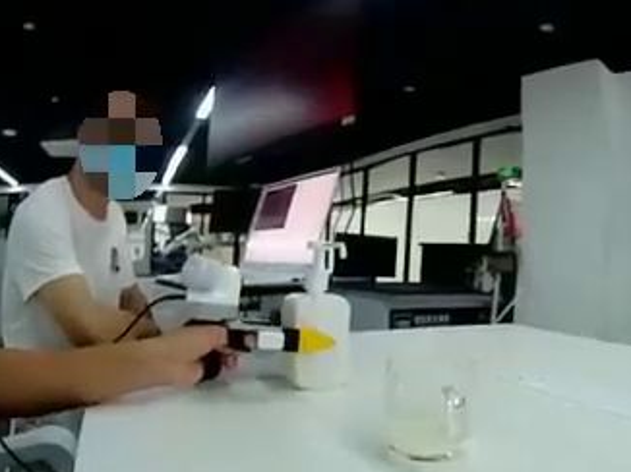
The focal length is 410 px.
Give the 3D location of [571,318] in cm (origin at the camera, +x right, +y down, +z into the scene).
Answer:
(174.0, 50.3, 234.6)

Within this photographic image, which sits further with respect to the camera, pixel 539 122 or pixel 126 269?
pixel 539 122

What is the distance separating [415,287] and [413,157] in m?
2.02

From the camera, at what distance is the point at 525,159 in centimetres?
276.5

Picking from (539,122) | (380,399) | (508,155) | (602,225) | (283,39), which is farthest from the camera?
(508,155)

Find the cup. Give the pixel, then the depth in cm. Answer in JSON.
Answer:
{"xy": [428, 407], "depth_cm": 29.1}

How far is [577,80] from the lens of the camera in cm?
244.3

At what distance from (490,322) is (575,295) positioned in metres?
0.67

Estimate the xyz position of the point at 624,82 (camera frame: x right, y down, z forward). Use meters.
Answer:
(2.058, -1.246, 2.143)

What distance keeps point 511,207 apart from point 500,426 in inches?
110.11

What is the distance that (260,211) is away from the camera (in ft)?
3.57

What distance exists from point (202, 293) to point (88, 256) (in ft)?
1.62

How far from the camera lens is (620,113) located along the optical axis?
2172 millimetres

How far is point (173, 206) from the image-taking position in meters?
4.95

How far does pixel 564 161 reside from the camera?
251.4cm

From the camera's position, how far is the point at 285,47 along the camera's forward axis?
35.30 inches

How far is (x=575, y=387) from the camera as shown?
48.3 centimetres
